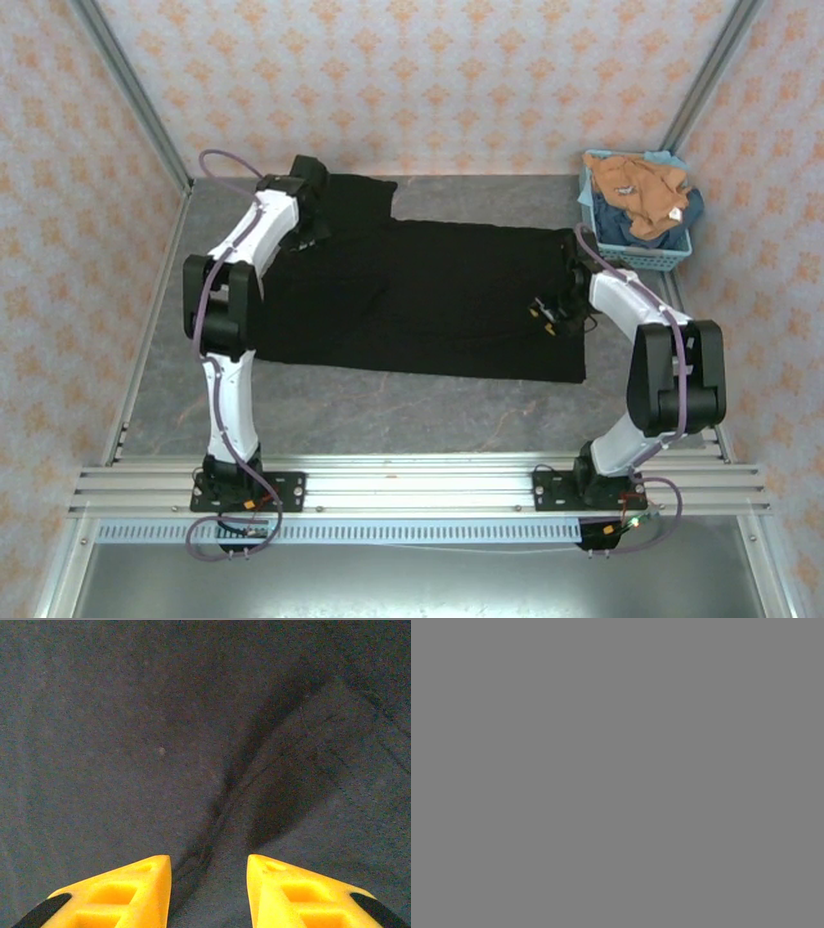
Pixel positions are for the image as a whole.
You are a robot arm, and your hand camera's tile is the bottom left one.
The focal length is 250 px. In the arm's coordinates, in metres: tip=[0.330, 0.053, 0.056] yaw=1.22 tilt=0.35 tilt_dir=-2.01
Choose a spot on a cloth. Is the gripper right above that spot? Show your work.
Cloth: pixel (128, 748)
Where the gripper would land: (235, 811)
Error right in the image ≈ -0.059 m
Error up in the image ≈ 0.026 m
Image right, in the arm's axes = (cos(yaw), sin(yaw)) = (cos(1.22), sin(1.22)) = (0.344, 0.939)
Image up, in the arm's axes = (-sin(yaw), cos(yaw)) = (-0.939, 0.344)
Move = error right × image right + error up × image up = -0.059 × (0.344, 0.939) + 0.026 × (-0.939, 0.344) = (-0.045, -0.046) m
Target = tip + move = (0.330, 0.053) + (-0.045, -0.046) = (0.285, 0.007) m
Distance to move = √((-0.045)² + (-0.046)²) = 0.064 m
Lined up (within 0.02 m)? 0.064 ≥ 0.02, so no
